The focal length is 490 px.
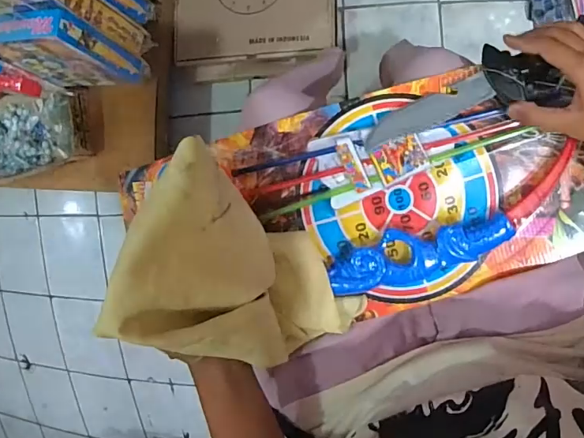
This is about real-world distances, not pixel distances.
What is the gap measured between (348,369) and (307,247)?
12.6 centimetres

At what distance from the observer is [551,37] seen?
31.0cm

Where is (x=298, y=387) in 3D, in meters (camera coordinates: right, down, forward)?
(-0.001, 0.157, 0.437)

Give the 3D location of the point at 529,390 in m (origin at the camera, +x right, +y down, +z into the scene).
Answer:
(0.149, 0.122, 0.284)

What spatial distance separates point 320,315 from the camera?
1.294ft

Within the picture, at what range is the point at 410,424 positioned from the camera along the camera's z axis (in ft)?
1.053

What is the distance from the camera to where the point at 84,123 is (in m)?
0.860

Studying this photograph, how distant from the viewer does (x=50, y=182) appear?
91.4cm

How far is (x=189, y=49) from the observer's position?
0.886 meters

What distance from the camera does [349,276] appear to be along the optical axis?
39.1cm

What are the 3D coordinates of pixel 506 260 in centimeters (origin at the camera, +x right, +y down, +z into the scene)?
(17.7, 3.9, 38.0)

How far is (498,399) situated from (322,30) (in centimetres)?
74.2

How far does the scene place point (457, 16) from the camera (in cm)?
87.3

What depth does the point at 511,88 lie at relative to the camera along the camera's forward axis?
353 mm
